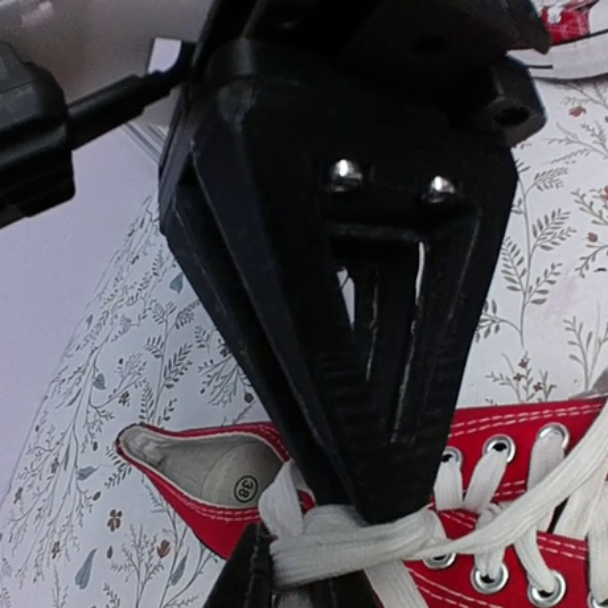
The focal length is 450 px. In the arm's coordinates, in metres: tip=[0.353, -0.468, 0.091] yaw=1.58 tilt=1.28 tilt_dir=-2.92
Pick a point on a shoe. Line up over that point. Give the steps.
Shoe: pixel (600, 36)
Where the gripper would land: (291, 539)
Offset right in the picture ≈ 0.203 m
Offset up in the picture ≈ 0.231 m
Picture right, in the arm's axes = (cos(yaw), sin(yaw)) = (cos(1.58), sin(1.58)) = (-0.009, 1.000)
Picture up, in the arm's axes = (-sin(yaw), cos(yaw)) = (-1.000, -0.009)
Move = offset right × picture right + offset up × picture up = 0.203 × (-0.009, 1.000) + 0.231 × (-1.000, -0.009) = (-0.233, 0.201) m
New position = tip + move = (0.353, -0.468) + (-0.233, 0.201) = (0.120, -0.267) m
Length of the move = √((-0.233)² + 0.201²) = 0.308 m
Lined up already (within 0.02 m)? 0.308 ≥ 0.02, so no
